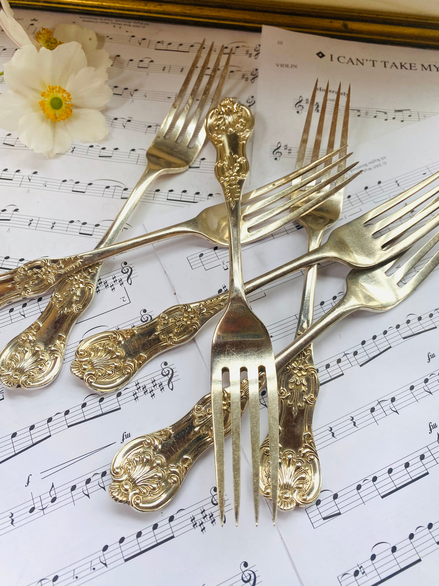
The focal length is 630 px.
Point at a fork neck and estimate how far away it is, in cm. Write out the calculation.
Location: (235, 246)
Edge pixels: (236, 296), (237, 182)
Span in pixels = sqrt((237 - 236)**2 + (296 - 182)**2) = 114 px
Actual span ~ 5.6 cm
Distance from the camera = focal length * actual span / span in pixels = 630 * 5.6 / 114 = 30.9 cm
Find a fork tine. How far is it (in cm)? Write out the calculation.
Location: (219, 439)
Edge pixels: (216, 370), (221, 526)
Span in pixels = sqrt((221 - 216)**2 + (526 - 370)**2) = 156 px
Actual span ~ 6.4 cm
Distance from the camera = focal length * actual span / span in pixels = 630 * 6.4 / 156 = 25.8 cm
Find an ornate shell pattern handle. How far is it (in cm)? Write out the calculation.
Location: (296, 436)
Edge pixels: (290, 509), (305, 348)
Span in pixels = sqrt((305 - 290)**2 + (509 - 348)**2) = 162 px
Actual span ~ 7.1 cm
Distance from the camera = focal length * actual span / span in pixels = 630 * 7.1 / 162 = 27.6 cm
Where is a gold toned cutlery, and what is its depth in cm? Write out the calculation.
Location: (303, 364)
Edge pixels: (288, 508), (326, 86)
Span in pixels = sqrt((326 - 288)**2 + (508 - 86)**2) = 424 px
Actual span ~ 18.9 cm
Distance from the camera = focal length * actual span / span in pixels = 630 * 18.9 / 424 = 28.1 cm
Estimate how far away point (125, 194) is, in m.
0.355
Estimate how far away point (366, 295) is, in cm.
30.7
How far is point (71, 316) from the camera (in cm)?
31.0
